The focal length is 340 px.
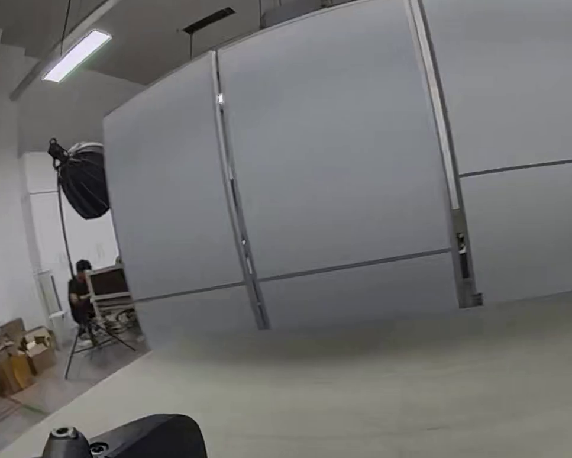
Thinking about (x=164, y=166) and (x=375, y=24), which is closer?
(x=375, y=24)

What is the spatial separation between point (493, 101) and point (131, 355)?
356.7 cm

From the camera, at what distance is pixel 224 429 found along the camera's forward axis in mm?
638

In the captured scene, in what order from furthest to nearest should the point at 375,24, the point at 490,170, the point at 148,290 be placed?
the point at 148,290
the point at 375,24
the point at 490,170

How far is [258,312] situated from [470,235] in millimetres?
1094

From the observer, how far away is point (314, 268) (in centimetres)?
156.1

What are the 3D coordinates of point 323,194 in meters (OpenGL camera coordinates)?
(0.163, 0.153, -1.509)

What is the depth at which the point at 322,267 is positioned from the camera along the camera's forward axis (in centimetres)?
154.6

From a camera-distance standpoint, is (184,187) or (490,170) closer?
(490,170)

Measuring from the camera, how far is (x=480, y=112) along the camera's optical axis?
1183 mm

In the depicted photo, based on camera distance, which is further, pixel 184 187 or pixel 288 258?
pixel 184 187

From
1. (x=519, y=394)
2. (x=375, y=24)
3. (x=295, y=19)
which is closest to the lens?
(x=519, y=394)

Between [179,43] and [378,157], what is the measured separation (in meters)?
7.823

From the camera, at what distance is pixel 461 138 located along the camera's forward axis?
4.027 ft

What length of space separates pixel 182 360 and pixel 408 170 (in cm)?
115.3

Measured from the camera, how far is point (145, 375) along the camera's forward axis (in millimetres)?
1046

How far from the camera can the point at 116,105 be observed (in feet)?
26.120

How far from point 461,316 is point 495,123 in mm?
838

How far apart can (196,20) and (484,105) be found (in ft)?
23.948

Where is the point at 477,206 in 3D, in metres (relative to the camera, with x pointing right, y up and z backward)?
(0.776, 0.106, -1.224)

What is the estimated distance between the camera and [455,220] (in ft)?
4.203

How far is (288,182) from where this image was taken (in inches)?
61.83

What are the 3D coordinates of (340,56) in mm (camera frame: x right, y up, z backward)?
(201, 790, -1417)
